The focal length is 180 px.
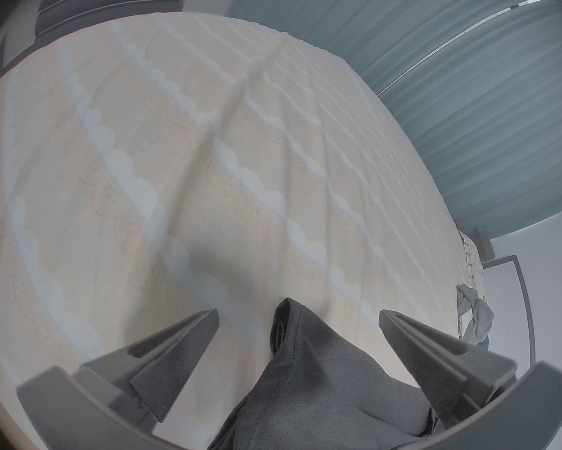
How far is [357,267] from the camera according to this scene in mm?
165

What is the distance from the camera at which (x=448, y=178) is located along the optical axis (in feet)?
3.373

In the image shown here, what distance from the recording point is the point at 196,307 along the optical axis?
0.087 metres

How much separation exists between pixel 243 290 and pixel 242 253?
0.94 inches

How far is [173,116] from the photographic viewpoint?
118mm

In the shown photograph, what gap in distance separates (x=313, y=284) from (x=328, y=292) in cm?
1.7

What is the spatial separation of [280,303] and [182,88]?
0.687ft

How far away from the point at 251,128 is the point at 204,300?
0.150 metres

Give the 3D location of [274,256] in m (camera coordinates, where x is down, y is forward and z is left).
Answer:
(0.022, 0.123, 0.005)

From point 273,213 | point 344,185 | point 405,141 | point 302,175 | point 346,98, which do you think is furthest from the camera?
point 405,141

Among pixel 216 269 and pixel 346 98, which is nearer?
pixel 216 269

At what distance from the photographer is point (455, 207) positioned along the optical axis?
3.686 ft

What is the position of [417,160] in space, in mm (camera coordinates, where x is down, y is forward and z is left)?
(-338, 707, -688)

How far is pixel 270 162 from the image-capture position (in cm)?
15.2

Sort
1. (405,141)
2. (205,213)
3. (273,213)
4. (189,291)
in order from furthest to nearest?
1. (405,141)
2. (273,213)
3. (205,213)
4. (189,291)

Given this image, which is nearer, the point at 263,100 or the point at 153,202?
the point at 153,202

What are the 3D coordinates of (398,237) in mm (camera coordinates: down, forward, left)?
(19, 244, -187)

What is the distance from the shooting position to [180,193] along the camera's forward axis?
0.326 ft

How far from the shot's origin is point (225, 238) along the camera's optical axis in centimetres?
11.0

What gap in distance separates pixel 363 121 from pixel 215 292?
460 mm

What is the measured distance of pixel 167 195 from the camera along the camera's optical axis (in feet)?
0.301

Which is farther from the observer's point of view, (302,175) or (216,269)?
(302,175)

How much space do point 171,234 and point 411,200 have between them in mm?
459
